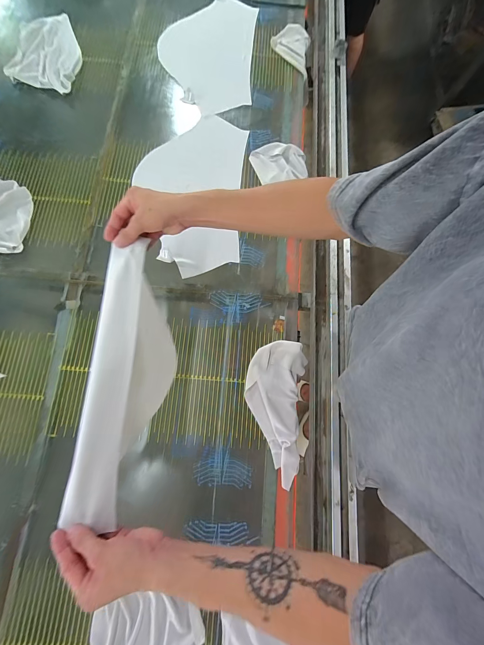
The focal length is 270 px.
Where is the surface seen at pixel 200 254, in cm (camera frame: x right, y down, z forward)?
(-10.4, -17.2, 68.0)

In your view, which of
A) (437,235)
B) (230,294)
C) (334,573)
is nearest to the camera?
(437,235)

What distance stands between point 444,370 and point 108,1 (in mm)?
1372

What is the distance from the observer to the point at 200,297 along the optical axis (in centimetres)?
69.5

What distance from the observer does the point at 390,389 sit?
0.343m

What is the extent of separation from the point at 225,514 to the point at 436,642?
41.9 centimetres

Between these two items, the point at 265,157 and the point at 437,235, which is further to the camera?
the point at 265,157

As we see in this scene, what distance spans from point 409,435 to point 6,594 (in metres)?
0.793

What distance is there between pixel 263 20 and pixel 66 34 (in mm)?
612

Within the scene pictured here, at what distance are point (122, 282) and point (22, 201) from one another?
1.691ft

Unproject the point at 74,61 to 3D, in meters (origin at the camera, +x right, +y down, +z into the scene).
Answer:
(-0.494, -0.770, 0.791)

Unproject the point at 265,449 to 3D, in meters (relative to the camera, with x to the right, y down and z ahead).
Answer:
(0.051, 0.276, 0.584)

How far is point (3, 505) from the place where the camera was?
55.1cm

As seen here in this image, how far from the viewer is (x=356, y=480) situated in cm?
54.4

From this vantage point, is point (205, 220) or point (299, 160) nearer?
point (205, 220)

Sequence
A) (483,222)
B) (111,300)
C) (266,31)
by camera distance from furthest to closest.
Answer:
(266,31) → (111,300) → (483,222)

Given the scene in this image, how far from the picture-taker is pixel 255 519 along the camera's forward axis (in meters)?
0.553

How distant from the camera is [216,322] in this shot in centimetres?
64.5

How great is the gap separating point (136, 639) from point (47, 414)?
459 mm

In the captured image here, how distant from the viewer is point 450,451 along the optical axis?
0.247 metres

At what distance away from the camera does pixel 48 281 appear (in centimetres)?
65.9

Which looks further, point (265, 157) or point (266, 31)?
point (266, 31)

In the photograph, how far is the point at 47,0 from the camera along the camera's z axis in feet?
2.827
